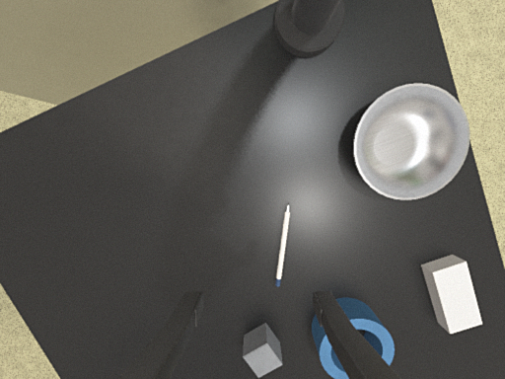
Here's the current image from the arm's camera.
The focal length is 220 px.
Query: Which way must you shift to be aligned with the bowl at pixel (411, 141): left or right?
Result: Right.
Query: Report the block at pixel (261, 350)'s offset above or below the gripper's aim line in the end effector's frame.
Result: Down 205 millimetres.
Query: Give the along-axis distance from the fingertip plane to the block at pixel (261, 350).
Result: 169 millimetres.
Query: Please give the horizontal and the vertical move that line up the jaws with the roll of tape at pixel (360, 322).
Result: Right 149 millimetres and down 153 millimetres.
